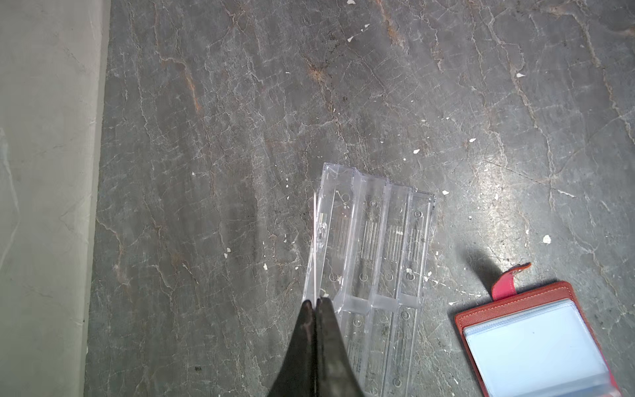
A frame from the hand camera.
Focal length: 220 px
the camera and the surface at 575,313 less than 0.4m apart?
A. Yes B. No
A

So how far away from us is the surface at 377,174 in this picture?
A. 0.14m B. 0.82m C. 0.45m D. 0.25m
D

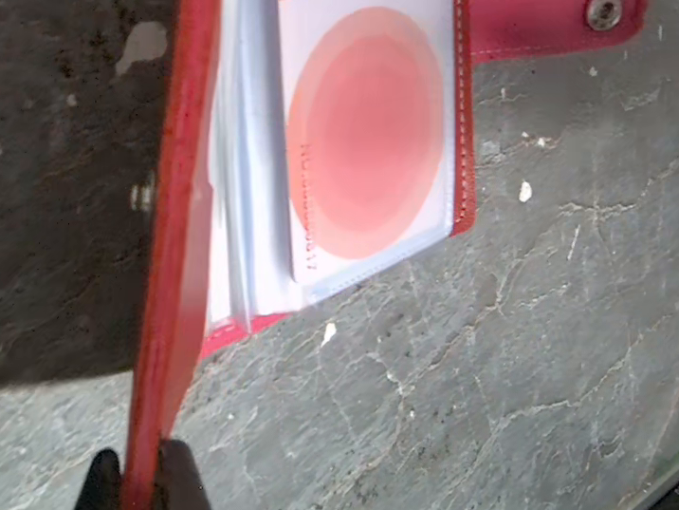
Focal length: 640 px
the camera and the surface at 155,487 less than 0.2m apart?
A. Yes B. No
A

So how far away from us is the surface at 360,157 in this picture?
A. 0.15m B. 0.10m
A

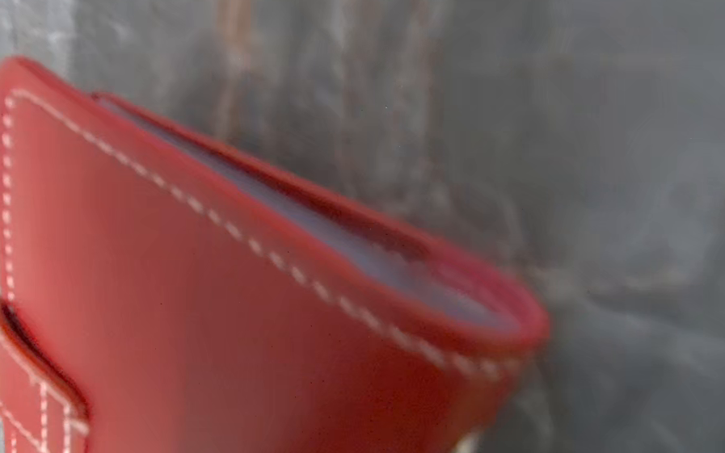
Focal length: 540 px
the camera and the surface at 90,60 less than 0.04m apart?
A. No B. Yes
A

So how far away from us is the surface at 177,109 in this picture?
A. 0.09m B. 0.15m
A

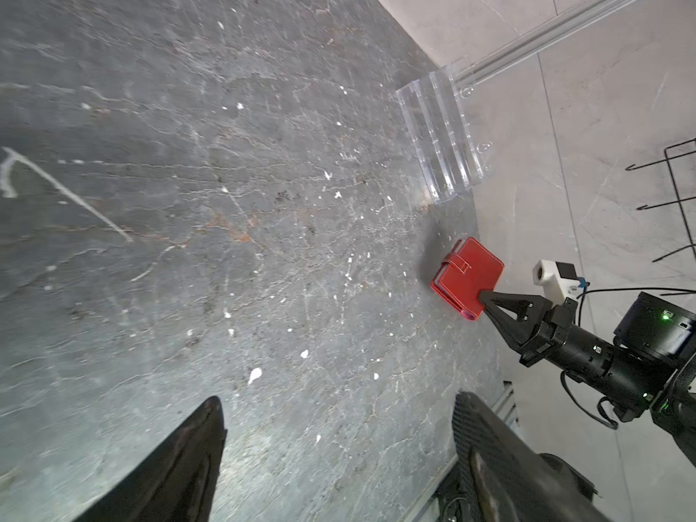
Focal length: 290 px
the camera and the surface at 103,488 less than 0.1m apart?
A. No B. Yes
A

So how far away from us is the surface at 544,354 in this picture?
A. 0.82m B. 0.38m
B

